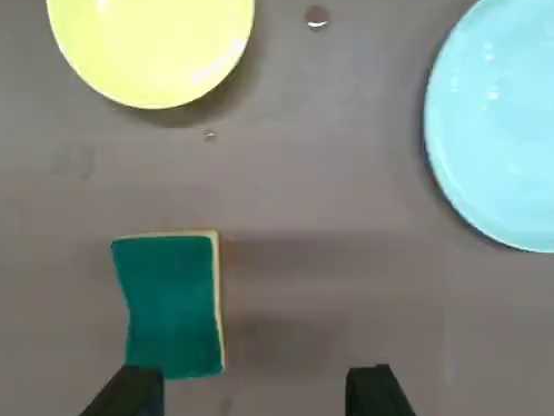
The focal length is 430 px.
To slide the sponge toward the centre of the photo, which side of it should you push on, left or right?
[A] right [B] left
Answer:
[B] left
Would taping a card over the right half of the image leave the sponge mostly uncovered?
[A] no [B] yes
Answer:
[B] yes
